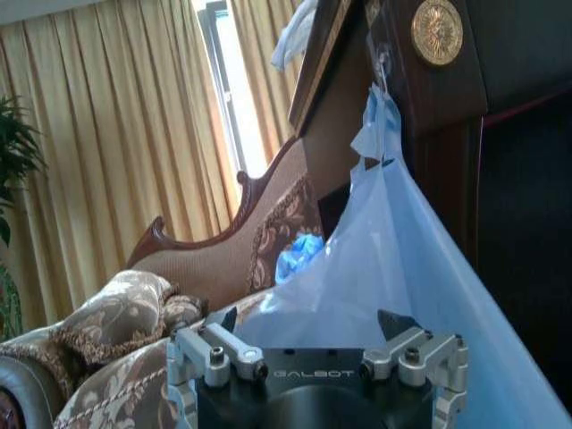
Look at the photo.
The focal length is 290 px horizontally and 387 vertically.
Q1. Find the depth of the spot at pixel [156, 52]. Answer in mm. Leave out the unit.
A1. 2386

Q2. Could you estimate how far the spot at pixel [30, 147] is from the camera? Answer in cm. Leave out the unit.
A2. 191

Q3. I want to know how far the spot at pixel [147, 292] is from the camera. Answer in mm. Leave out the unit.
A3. 1301

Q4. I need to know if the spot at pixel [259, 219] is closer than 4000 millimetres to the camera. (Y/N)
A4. Y

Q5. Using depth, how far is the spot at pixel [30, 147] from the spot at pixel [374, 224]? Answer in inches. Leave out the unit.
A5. 97

